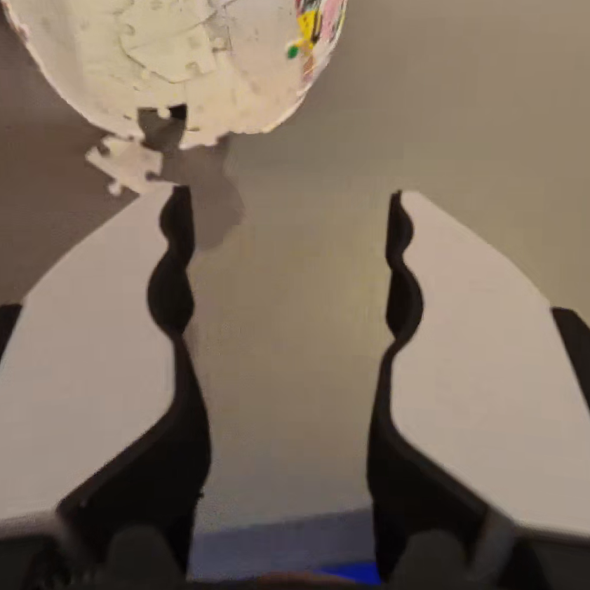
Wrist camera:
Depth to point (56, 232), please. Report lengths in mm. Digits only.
287
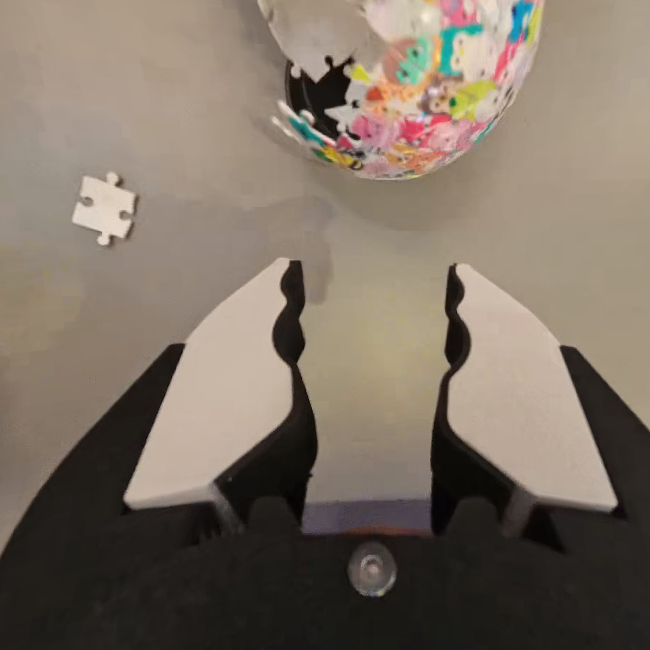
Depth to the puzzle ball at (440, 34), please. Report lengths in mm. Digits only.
113
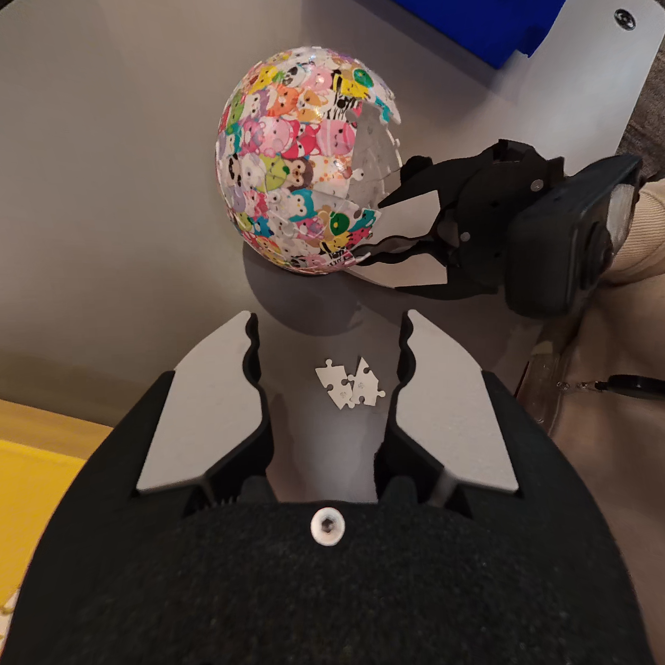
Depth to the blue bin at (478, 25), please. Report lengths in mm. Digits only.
305
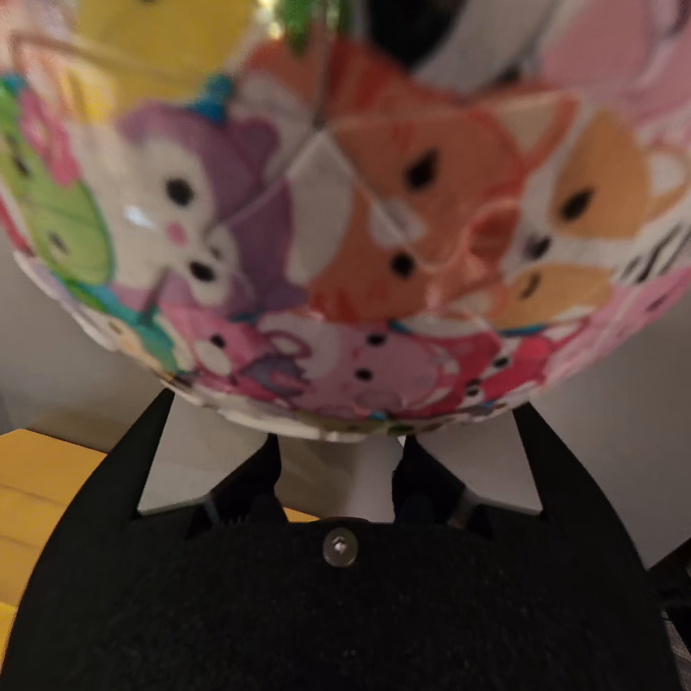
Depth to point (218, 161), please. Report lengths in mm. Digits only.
25
